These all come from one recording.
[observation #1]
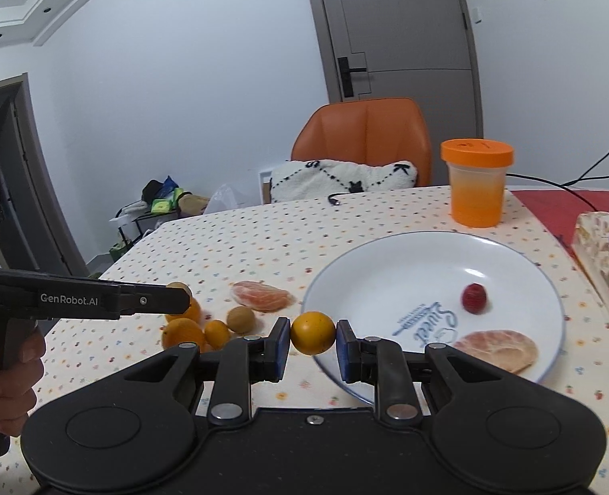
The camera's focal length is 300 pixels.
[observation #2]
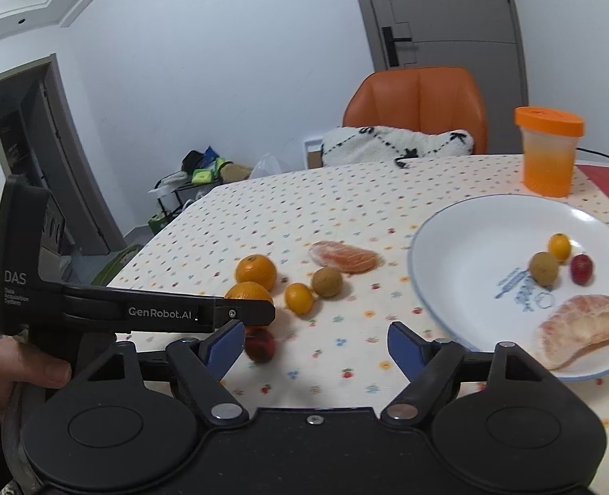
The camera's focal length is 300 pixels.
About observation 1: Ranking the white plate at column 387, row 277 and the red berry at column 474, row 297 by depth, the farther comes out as the white plate.
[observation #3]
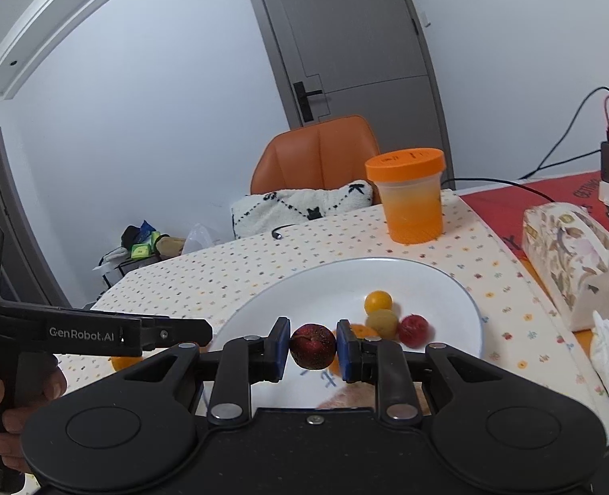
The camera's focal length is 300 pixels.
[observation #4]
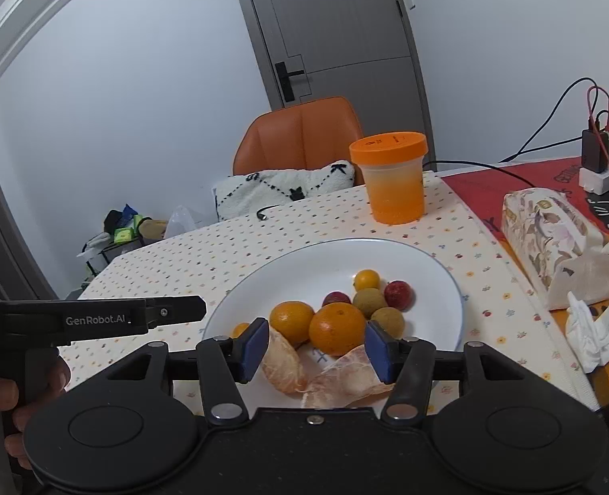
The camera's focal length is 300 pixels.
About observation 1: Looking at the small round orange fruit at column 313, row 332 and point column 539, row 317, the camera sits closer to the small round orange fruit at column 313, row 332.
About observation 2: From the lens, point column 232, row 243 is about 380 millimetres away.
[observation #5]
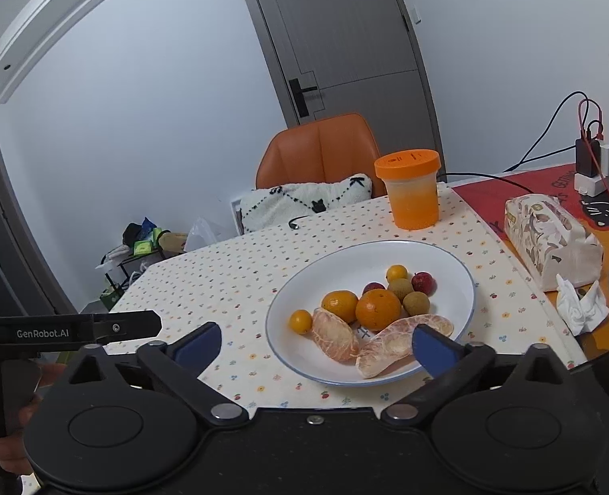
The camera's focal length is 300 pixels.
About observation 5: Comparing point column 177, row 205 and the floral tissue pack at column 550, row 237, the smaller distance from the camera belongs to the floral tissue pack at column 550, row 237.
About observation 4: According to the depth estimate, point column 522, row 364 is 159 millimetres from the camera.
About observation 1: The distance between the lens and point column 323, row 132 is 966 millimetres.
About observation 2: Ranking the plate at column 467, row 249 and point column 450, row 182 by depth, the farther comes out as point column 450, row 182.
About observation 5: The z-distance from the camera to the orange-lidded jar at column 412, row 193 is 413 millimetres.
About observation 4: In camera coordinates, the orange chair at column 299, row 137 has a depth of 949 millimetres.
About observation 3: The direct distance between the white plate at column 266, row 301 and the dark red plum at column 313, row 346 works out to 169 millimetres.
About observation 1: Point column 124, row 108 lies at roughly 1696 millimetres from the camera.
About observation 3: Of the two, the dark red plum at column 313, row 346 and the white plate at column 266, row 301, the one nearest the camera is the dark red plum.
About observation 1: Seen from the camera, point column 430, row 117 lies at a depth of 1492 millimetres.
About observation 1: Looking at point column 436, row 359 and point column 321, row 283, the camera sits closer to point column 436, row 359.
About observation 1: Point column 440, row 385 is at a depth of 68 millimetres.
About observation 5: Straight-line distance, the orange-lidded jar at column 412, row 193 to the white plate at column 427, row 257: 135 millimetres.
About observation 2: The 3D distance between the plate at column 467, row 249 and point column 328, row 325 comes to 139 millimetres.
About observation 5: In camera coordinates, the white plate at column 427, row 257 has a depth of 314 millimetres.
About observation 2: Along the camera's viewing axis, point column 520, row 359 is 68 millimetres out.
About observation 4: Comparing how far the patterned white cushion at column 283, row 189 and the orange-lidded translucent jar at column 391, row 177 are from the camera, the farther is the patterned white cushion.
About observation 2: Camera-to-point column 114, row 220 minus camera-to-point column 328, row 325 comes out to 2215 millimetres.
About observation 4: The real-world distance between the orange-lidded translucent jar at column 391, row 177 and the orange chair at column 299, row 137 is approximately 672 millimetres.
